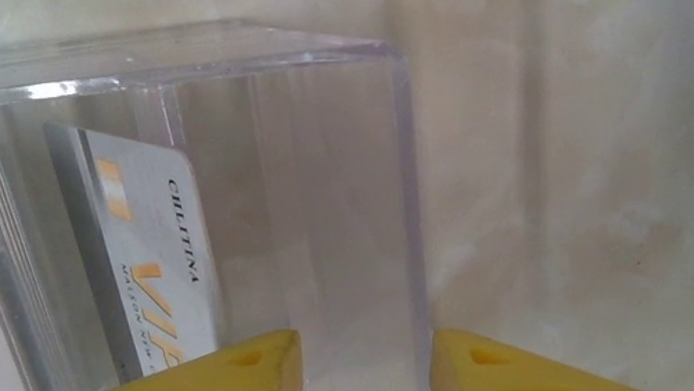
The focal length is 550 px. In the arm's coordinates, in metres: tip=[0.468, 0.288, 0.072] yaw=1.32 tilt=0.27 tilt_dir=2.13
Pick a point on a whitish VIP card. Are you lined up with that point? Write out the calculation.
Whitish VIP card: pixel (129, 189)
Where the gripper would land: (325, 223)
Gap right in the picture ≈ -0.038 m
Gap up in the picture ≈ 0.028 m
Picture right, in the arm's axes = (cos(yaw), sin(yaw)) = (cos(1.32), sin(1.32)) = (0.248, 0.969)
Picture up, in the arm's axes = (-sin(yaw), cos(yaw)) = (-0.969, 0.248)
Move = gap right × picture right + gap up × picture up = -0.038 × (0.248, 0.969) + 0.028 × (-0.969, 0.248) = (-0.037, -0.030) m
New position = tip + move = (0.468, 0.288) + (-0.037, -0.030) = (0.431, 0.258) m
Length of the move = √((-0.037)² + (-0.030)²) = 0.048 m
Lined up (within 0.02 m)? 0.048 ≥ 0.02, so no
